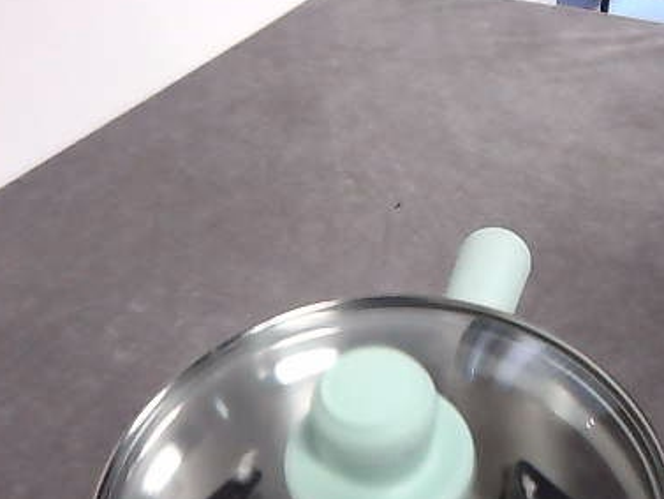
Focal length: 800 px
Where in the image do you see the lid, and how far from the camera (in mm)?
(x=198, y=459), 251 millimeters
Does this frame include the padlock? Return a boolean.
false
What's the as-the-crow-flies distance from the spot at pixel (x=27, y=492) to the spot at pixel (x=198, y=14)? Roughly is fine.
My estimate is 497 millimeters.
